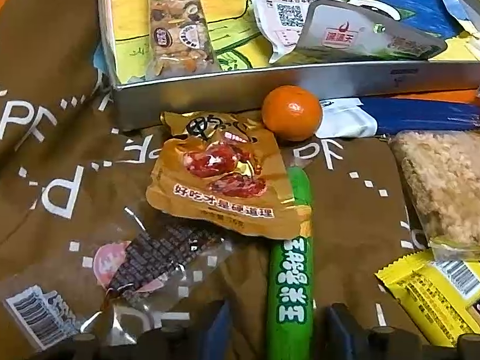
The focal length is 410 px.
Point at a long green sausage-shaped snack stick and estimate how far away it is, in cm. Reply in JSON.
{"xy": [290, 290], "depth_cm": 15.6}
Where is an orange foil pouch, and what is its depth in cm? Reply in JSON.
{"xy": [221, 181], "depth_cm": 17.9}
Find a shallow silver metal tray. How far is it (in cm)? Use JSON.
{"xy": [331, 85], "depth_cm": 24.4}
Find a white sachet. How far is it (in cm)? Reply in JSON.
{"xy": [363, 36], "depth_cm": 22.4}
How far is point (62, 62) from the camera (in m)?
0.193
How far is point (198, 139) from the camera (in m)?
0.194
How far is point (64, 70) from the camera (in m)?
0.191
